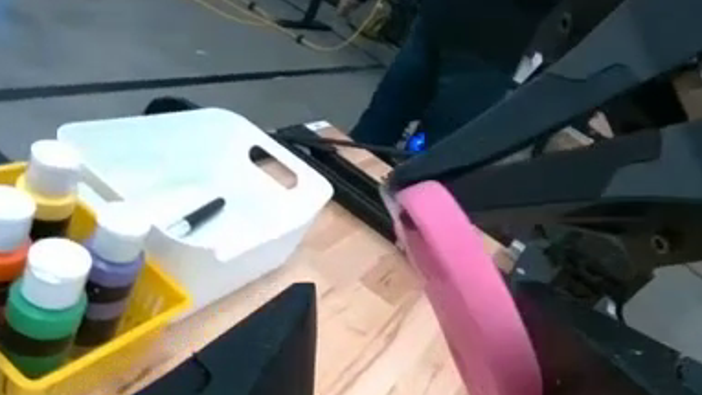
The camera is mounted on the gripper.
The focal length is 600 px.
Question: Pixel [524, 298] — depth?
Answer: 100 mm.

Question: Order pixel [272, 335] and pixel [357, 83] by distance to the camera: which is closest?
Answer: Looks like pixel [272, 335].

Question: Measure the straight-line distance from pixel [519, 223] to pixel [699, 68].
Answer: My estimate is 56 mm.

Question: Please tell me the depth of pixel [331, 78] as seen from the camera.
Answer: Around 4043 mm.

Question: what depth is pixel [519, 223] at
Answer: 123 mm, roughly.

